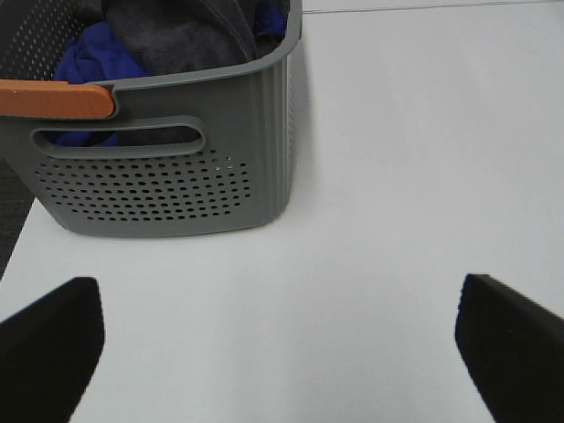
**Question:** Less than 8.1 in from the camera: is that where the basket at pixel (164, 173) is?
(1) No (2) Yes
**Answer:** 1

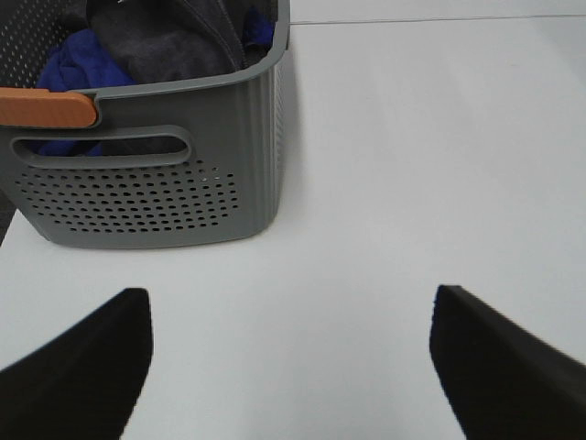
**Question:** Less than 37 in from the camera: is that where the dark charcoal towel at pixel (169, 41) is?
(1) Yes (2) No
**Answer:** 1

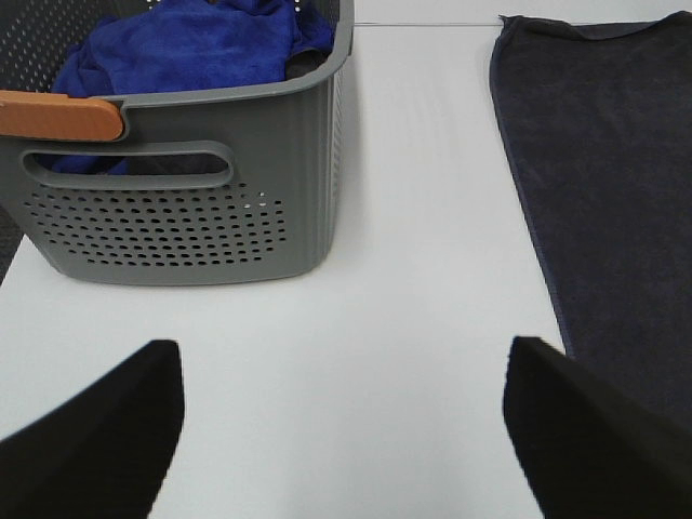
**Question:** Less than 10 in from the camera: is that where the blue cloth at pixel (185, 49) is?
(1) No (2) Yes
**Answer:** 1

